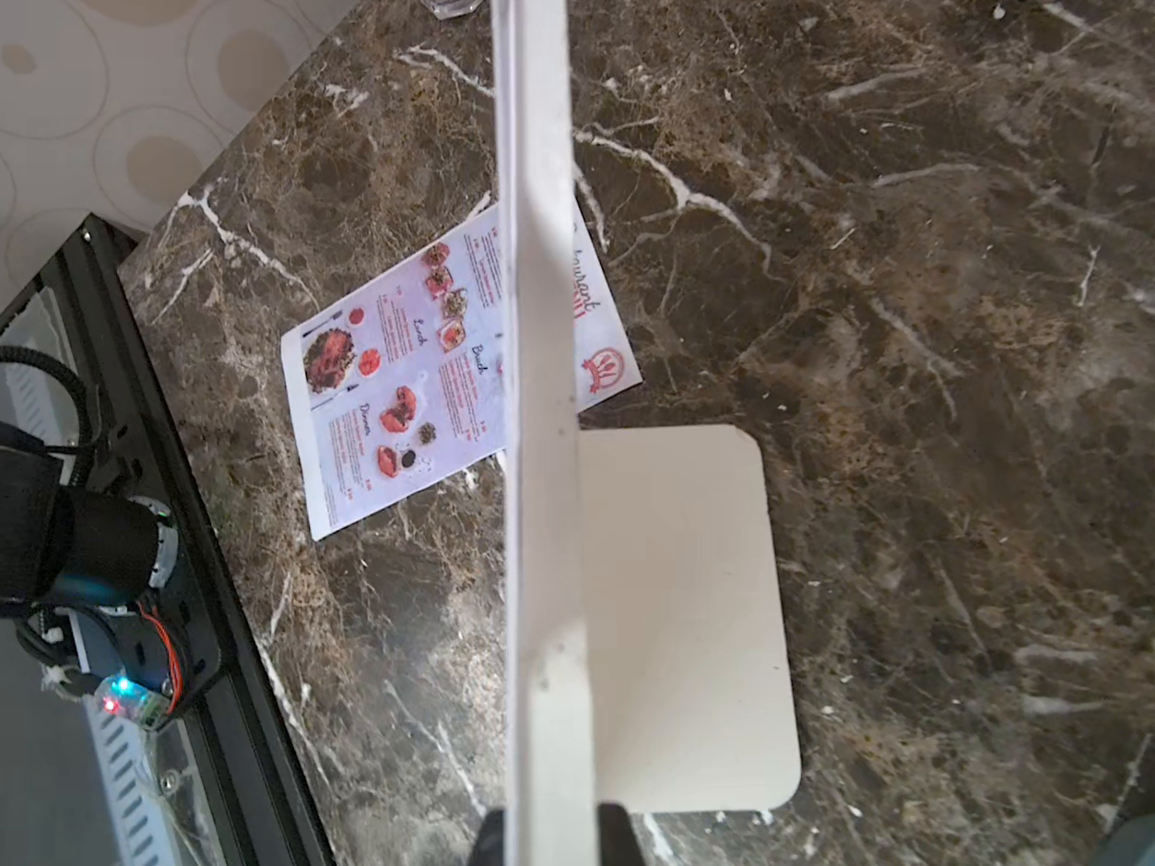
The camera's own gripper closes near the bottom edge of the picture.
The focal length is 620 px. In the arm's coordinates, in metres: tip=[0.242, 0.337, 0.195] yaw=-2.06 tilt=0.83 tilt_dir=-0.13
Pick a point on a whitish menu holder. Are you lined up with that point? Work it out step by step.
Whitish menu holder: pixel (708, 675)
Spot straight below the gripper: (712, 751)
Error right in the image: about 0.001 m
Error up in the image: about 0.028 m
Image right, in the arm's axes = (cos(yaw), sin(yaw)) = (cos(-2.06), sin(-2.06)) = (-0.470, -0.883)
Image up, in the arm's axes = (-sin(yaw), cos(yaw)) = (0.883, -0.470)
Move = error right * image right + error up * image up = 0.001 * (-0.470, -0.883) + 0.028 * (0.883, -0.470) = (0.024, -0.014) m
Goal = tip + move = (0.242, 0.337) + (0.024, -0.014) = (0.266, 0.323) m
Length of the move = sqrt(0.024^2 + (-0.014)^2) = 0.028 m
Lined up (within 0.02 m)? 0.028 >= 0.02, so no
